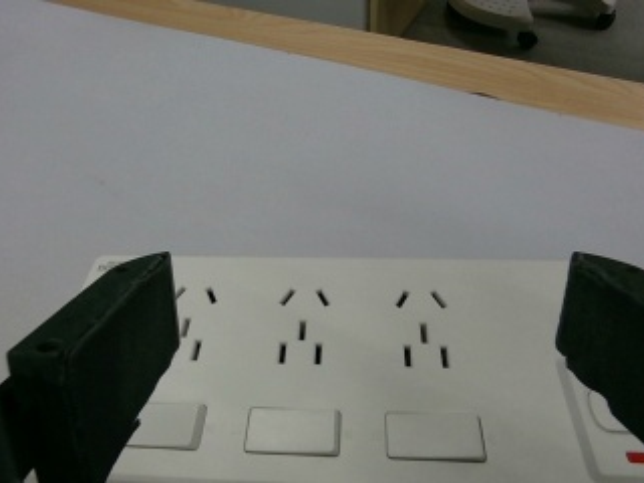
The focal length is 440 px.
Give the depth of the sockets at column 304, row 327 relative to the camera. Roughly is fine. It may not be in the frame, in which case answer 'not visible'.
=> The depth of the sockets at column 304, row 327 is 16 centimetres.
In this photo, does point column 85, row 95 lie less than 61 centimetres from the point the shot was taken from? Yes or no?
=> yes
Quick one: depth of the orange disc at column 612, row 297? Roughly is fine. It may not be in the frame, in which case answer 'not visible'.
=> not visible
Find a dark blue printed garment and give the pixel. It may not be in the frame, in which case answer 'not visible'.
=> not visible
